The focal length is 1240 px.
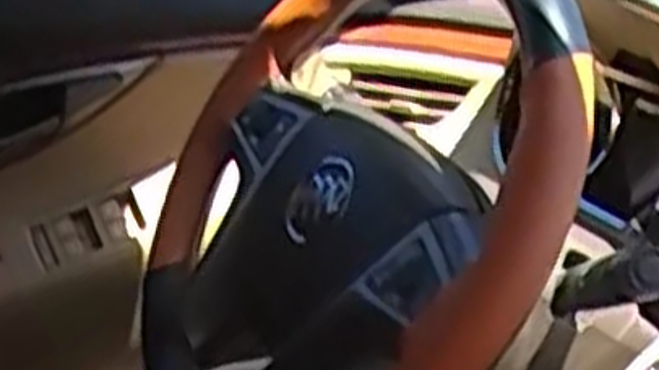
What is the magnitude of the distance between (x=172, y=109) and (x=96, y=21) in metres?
0.175

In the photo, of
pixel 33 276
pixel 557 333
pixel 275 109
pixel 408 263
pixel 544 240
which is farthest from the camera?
pixel 33 276

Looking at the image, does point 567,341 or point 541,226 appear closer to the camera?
point 541,226

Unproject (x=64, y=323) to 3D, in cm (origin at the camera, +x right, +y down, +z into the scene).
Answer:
(-23.3, 12.2, 106.8)

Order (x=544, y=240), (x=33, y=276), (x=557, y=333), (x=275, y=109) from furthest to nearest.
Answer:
1. (x=33, y=276)
2. (x=275, y=109)
3. (x=557, y=333)
4. (x=544, y=240)

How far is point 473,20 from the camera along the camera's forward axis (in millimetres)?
1139

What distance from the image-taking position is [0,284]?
3.453ft

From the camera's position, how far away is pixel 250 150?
2.886 ft

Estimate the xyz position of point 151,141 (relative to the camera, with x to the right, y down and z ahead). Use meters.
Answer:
(-0.165, -0.040, 1.143)

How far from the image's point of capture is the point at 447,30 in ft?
3.699

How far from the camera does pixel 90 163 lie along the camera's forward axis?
1.120m

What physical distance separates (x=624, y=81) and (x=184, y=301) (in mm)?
352

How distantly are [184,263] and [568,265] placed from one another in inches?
10.58

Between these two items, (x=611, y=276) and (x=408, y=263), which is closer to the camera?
(x=408, y=263)

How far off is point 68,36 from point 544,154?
451 millimetres

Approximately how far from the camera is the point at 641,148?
95.4 cm

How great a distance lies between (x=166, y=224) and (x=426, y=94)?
0.975ft

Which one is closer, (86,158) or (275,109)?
(275,109)

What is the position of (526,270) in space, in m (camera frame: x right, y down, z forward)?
(0.098, 0.043, 0.635)

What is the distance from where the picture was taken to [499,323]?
634 millimetres

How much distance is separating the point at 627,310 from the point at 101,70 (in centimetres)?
47.5

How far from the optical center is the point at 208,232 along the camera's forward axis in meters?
0.923

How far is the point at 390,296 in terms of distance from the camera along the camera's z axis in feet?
2.300
